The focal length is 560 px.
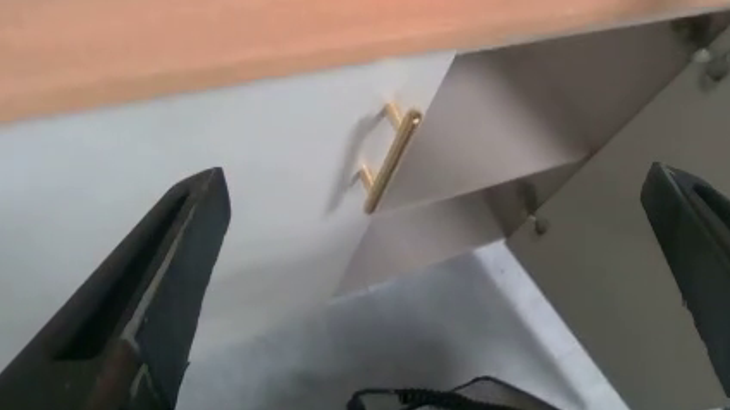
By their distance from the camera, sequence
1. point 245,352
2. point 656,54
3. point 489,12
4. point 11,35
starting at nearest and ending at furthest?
1. point 11,35
2. point 489,12
3. point 656,54
4. point 245,352

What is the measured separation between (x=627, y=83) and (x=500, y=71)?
174mm

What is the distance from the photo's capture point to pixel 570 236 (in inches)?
36.20

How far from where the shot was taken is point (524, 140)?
0.733m

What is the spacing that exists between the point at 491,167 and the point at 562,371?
0.617 meters

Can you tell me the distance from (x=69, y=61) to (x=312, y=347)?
0.801 metres

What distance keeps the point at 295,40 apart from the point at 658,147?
61.2 cm

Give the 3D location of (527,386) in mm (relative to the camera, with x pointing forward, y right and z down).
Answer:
(1078, 318, 354)

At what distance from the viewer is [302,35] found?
0.288 m

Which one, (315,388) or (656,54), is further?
(315,388)

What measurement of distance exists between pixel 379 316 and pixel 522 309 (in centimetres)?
31.1

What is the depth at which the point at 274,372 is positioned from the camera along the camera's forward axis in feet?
3.129

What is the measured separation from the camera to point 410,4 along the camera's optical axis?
31.8 cm

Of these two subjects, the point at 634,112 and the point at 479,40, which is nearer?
the point at 479,40

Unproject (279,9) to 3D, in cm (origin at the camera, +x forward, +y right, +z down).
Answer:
(29.4, -4.3, -10.1)

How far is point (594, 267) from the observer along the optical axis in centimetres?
88.6

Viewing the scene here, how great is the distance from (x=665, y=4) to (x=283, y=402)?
0.806m

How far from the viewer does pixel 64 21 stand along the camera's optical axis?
261 mm

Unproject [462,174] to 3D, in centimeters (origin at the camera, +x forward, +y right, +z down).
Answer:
(68.1, 11.9, -3.7)

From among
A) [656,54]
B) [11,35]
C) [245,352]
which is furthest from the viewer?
[245,352]

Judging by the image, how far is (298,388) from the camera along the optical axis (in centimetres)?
95.5

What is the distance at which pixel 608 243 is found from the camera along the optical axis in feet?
2.754

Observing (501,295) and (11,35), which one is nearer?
(11,35)
